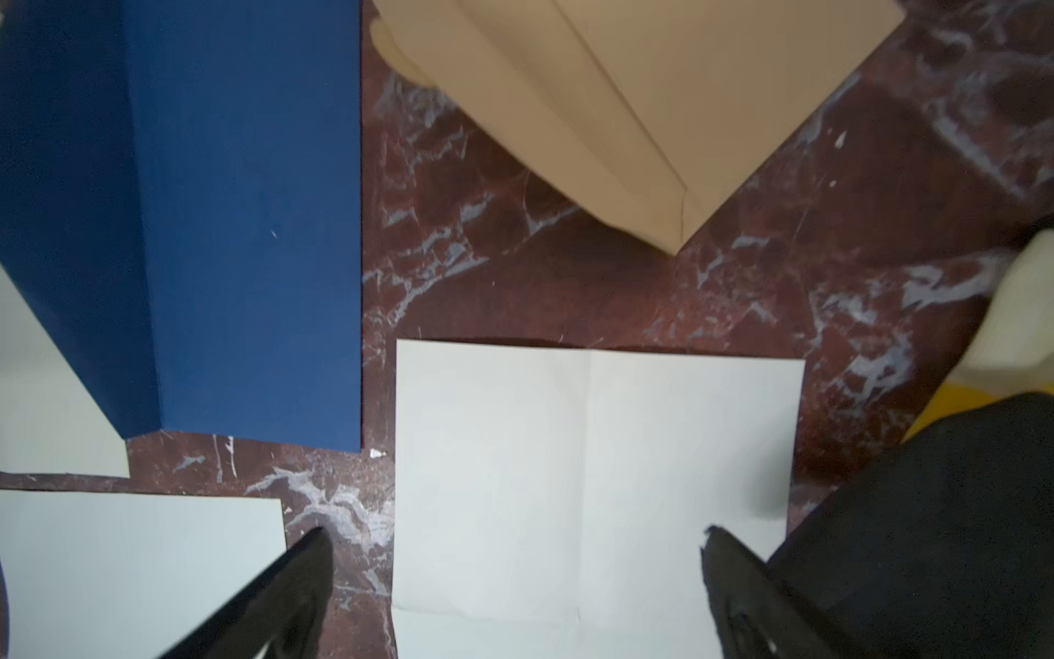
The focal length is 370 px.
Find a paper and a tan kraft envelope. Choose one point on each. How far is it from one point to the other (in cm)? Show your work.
Paper: at (572, 463), depth ~ 17.8 cm
Tan kraft envelope: at (642, 99), depth ~ 15.2 cm
Gap across the image ~ 14.9 cm
Depth gap = 17.8 - 15.2 = 2.6 cm
Total distance = sqrt(gap across the image**2 + depth gap**2) = sqrt(14.9**2 + 2.6**2) = 15.1 cm
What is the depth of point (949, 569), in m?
0.142
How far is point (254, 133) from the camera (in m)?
0.170
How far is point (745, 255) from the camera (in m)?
0.160
